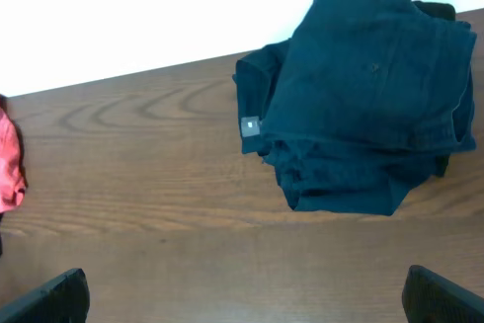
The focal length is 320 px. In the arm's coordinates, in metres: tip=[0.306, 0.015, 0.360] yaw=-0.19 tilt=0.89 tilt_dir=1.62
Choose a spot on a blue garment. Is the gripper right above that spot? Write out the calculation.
Blue garment: pixel (357, 103)
Going straight down, the gripper lands at: (322, 316)
Error right in the picture ≈ 0.074 m
Error up in the picture ≈ 0.258 m
Picture right, in the arm's axes = (cos(yaw), sin(yaw)) = (cos(-0.19), sin(-0.19)) = (0.982, -0.189)
Picture up, in the arm's axes = (-sin(yaw), cos(yaw)) = (0.189, 0.982)
Move = error right · picture right + error up · picture up = 0.074 · (0.982, -0.189) + 0.258 · (0.189, 0.982) = (0.121, 0.239) m
Target = tip + move = (0.306, 0.015) + (0.121, 0.239) = (0.427, 0.254) m
Length of the move = √(0.121² + 0.239²) = 0.268 m
Lined up (within 0.02 m)? 0.268 ≥ 0.02, so no
